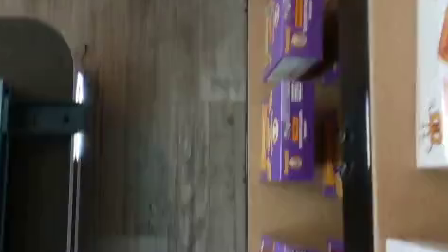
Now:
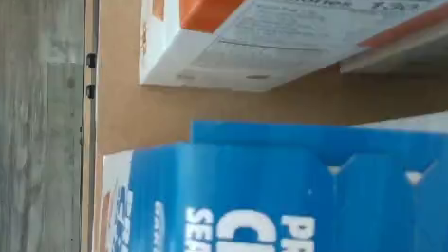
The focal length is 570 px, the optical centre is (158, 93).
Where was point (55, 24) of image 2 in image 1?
[216, 62]
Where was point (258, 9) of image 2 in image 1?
out of view
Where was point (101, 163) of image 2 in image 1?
[385, 248]
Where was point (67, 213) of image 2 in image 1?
[231, 249]
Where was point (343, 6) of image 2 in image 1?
out of view
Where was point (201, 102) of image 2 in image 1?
out of view
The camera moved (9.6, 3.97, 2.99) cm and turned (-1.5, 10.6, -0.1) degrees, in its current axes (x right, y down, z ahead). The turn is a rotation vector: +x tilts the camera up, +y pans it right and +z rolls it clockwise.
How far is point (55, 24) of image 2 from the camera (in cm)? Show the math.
Same point in image 1: (216, 62)
Lens distortion: small
Corrected for the turn = (216, 62) rotated by (1.5, -10.6, 0.1) degrees = (110, 47)
Shift in x = 110 − 55 = 55 px
Pixels from centre = 110 − 158 = -48 px
Depth = (focal length × move right − pixels from centre × move ahead) / shift = (570 × 9.6 − (-48) × 2.99) / 55 = (5472 − (-143.52)) / 55 = 5615.52 / 55 = 102.1 cm
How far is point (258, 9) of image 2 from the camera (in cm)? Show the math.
Same point in image 1: out of view, so can't triangulate
Estimated depth ≈ 16.4 cm
